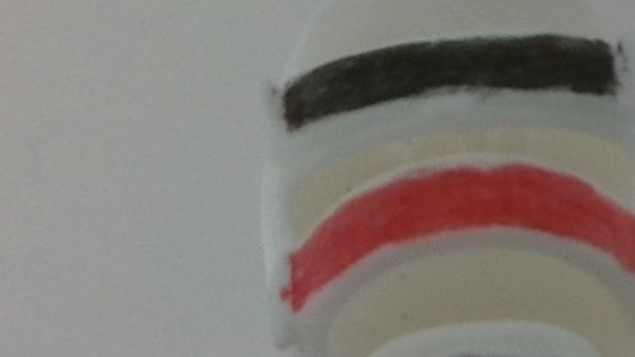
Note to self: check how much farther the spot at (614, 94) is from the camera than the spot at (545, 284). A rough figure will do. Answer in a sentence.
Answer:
Seen from the camera, the spot at (614, 94) lies further off than the spot at (545, 284) by about 8 inches.
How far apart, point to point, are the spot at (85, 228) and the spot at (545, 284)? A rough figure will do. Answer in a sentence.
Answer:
The spot at (85, 228) and the spot at (545, 284) are 10 inches apart.
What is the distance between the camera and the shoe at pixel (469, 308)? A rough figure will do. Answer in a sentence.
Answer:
The range from the camera to the shoe at pixel (469, 308) is 4 inches.
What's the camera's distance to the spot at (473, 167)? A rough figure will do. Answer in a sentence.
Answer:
The spot at (473, 167) has a depth from the camera of 4 inches.
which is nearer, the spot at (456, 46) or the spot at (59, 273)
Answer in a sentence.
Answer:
Between the spot at (456, 46) and the spot at (59, 273), the one more in the foreground is the spot at (456, 46).
